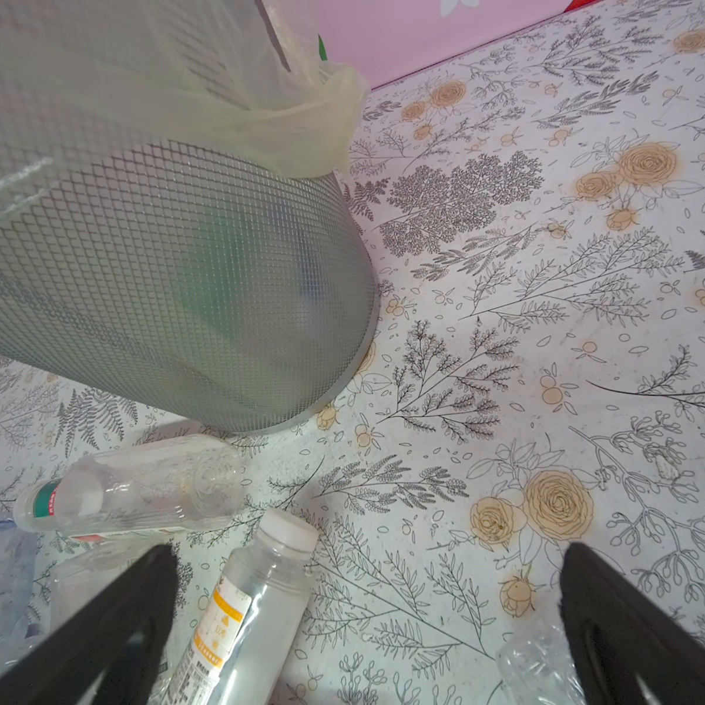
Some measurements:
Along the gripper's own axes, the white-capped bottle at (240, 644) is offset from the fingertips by 7.5cm to the left, 15.8cm down and 6.9cm forward.
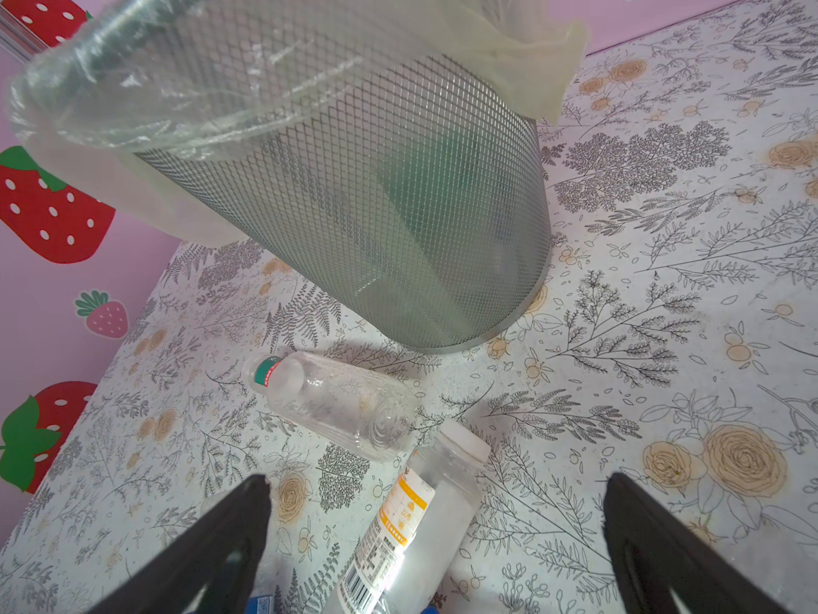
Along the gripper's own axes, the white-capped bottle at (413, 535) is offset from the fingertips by 1.6cm to the left, 13.5cm down and 7.1cm forward.
